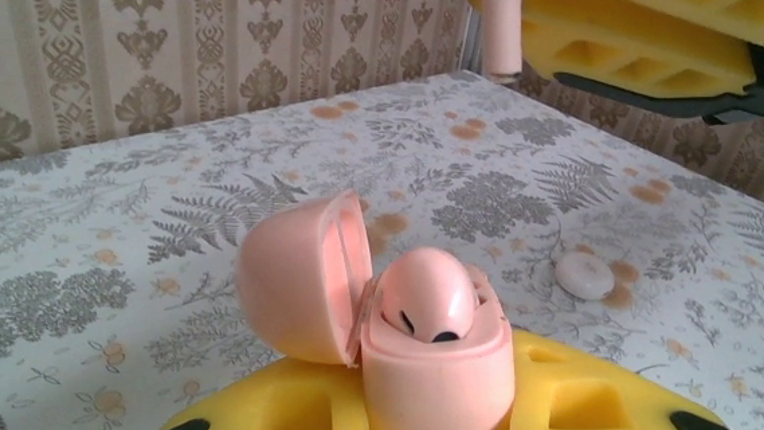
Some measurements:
<question>Planning a pinch grasp: is the earbud at (428, 296) narrower than the 3 centimetres finger gap?</question>
<answer>yep</answer>
<question>Please report the distance between the lens and the salmon-pink charging case at (438, 397).</question>
<answer>6.1 centimetres</answer>
